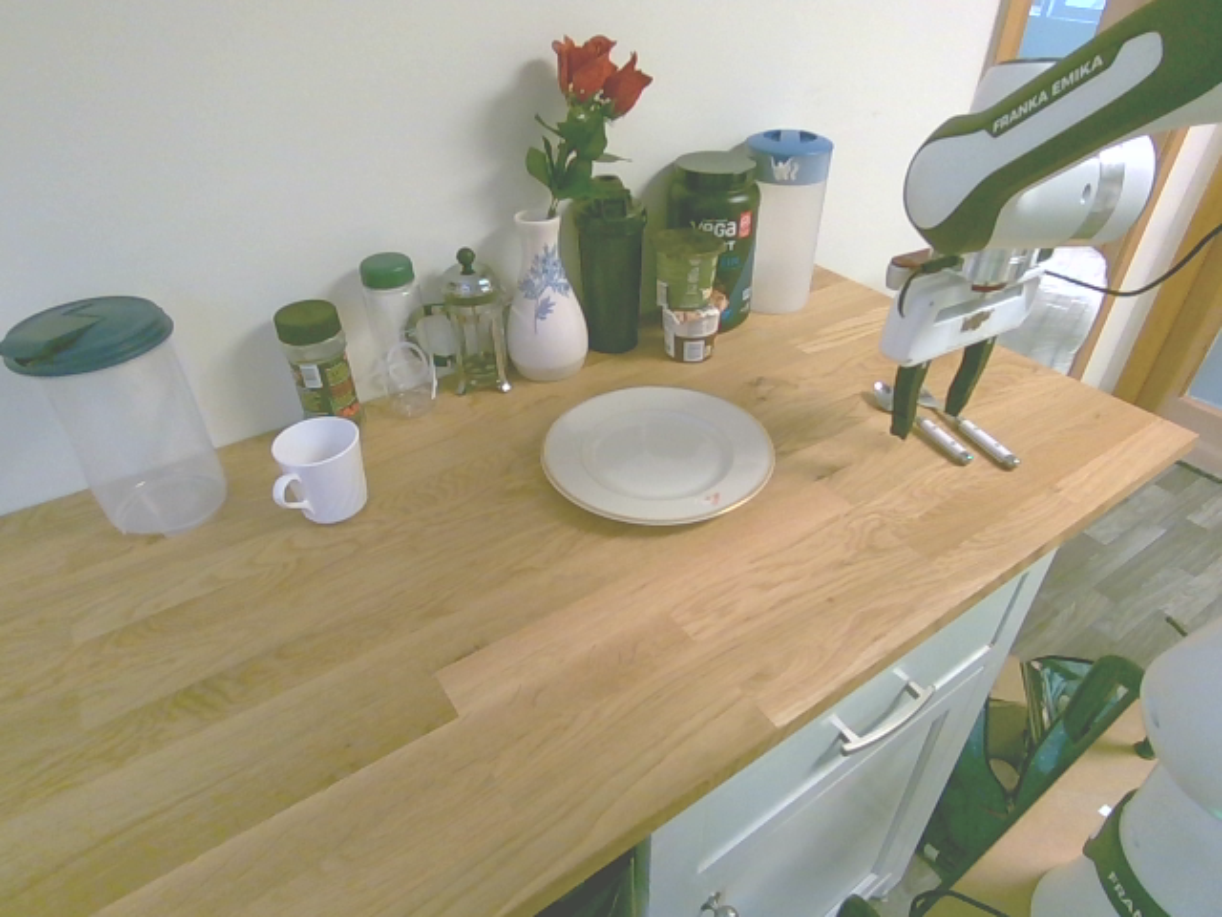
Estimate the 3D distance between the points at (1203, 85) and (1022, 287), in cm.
37.4
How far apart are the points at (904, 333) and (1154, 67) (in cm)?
29.4
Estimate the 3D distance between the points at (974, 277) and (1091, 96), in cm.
24.7
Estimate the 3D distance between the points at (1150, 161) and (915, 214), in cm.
16.2
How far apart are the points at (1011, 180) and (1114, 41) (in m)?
0.093
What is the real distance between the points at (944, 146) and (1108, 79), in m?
0.124
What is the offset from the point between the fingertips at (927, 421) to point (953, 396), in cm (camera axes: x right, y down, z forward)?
3.3, -2.8, 1.0
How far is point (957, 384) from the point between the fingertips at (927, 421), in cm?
5.2
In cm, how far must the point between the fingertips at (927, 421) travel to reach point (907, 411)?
6.2
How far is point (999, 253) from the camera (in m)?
0.660
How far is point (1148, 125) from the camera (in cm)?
42.6
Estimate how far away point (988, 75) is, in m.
0.619
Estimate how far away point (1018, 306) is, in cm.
75.9
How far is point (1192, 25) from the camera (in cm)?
38.6
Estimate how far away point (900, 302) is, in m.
0.673
